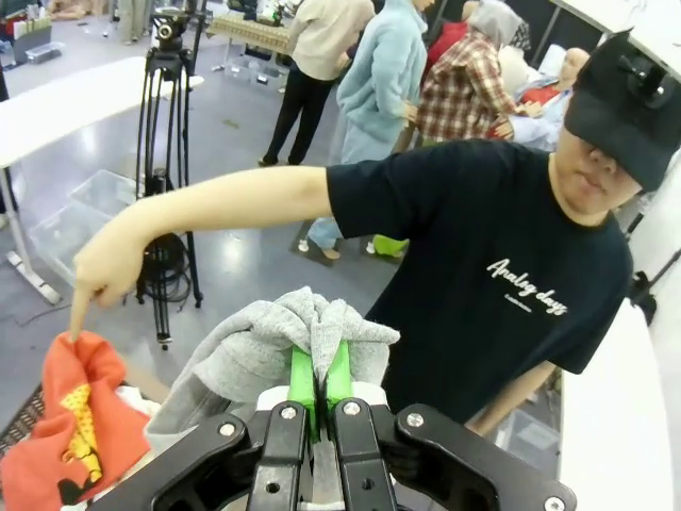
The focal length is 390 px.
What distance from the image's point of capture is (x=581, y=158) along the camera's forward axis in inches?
14.04

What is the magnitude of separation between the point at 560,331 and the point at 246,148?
2941mm

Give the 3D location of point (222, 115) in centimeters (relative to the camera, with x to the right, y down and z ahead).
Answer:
(-110.6, -139.7, 333.7)

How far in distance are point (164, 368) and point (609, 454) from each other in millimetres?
1733

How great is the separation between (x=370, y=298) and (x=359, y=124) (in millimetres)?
1010

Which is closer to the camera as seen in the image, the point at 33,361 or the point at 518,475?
the point at 518,475

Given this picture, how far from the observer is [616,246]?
0.468 meters

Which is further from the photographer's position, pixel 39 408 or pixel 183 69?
pixel 183 69

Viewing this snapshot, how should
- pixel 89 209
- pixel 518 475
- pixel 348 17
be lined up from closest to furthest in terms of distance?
1. pixel 518 475
2. pixel 89 209
3. pixel 348 17

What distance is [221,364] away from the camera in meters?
0.140

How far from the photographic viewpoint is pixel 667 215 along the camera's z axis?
1.987 meters

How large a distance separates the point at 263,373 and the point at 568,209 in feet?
1.527

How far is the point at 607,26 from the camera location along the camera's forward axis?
3.232 meters

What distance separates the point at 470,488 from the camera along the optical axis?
76mm

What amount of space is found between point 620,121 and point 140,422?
0.705 metres

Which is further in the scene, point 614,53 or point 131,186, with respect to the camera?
point 131,186

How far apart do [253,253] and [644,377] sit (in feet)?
6.821

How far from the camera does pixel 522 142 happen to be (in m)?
1.614

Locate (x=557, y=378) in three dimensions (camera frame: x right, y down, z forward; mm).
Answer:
(1410, 743, 2172)

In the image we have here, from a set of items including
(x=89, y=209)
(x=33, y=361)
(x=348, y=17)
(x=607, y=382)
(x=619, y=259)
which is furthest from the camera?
(x=348, y=17)

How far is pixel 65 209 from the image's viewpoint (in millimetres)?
1783

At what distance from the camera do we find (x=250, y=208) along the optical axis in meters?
0.482

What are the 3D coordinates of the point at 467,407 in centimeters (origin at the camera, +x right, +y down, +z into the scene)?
(24.0, 27.0, 67.1)
